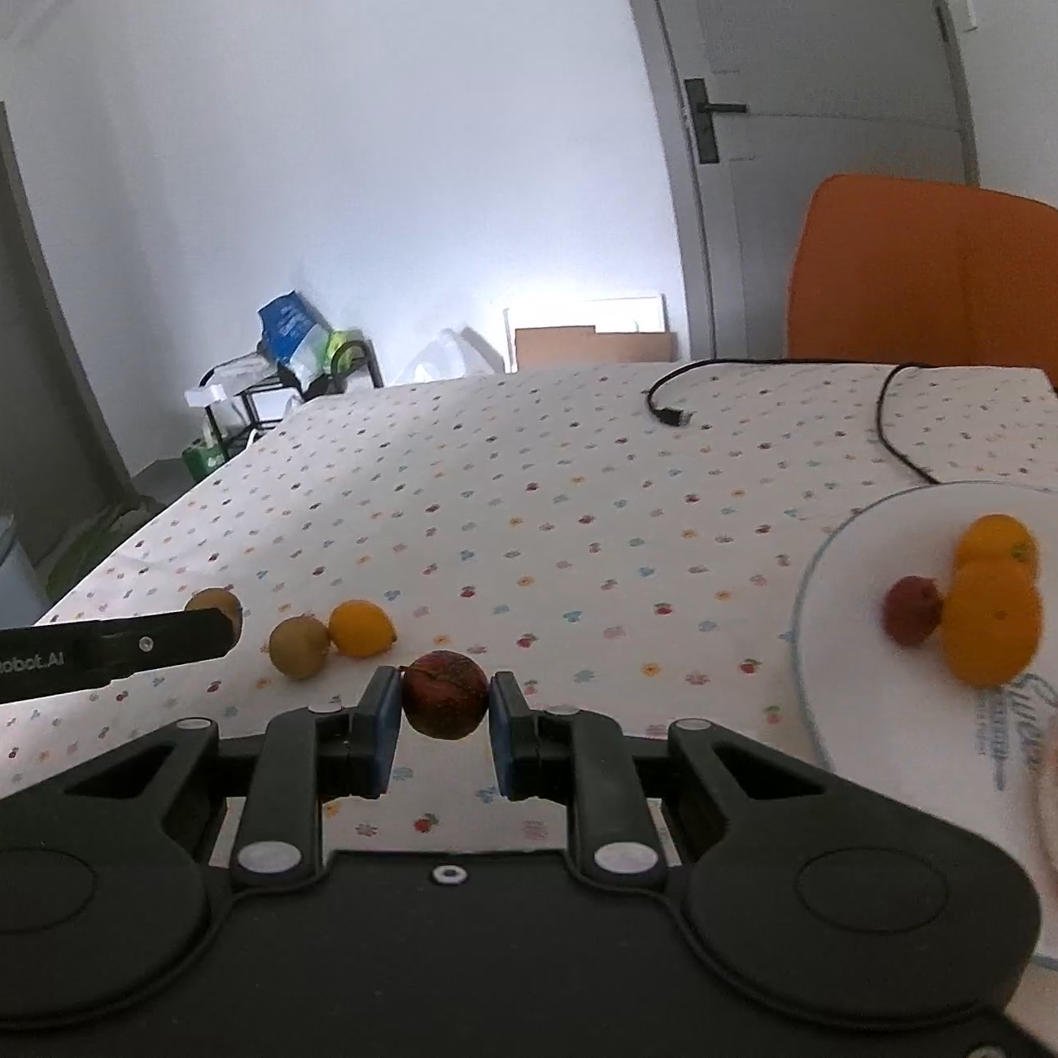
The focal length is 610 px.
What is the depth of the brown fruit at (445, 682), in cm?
13.2
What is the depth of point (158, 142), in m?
1.67
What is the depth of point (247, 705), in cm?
24.1
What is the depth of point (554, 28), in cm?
112.7
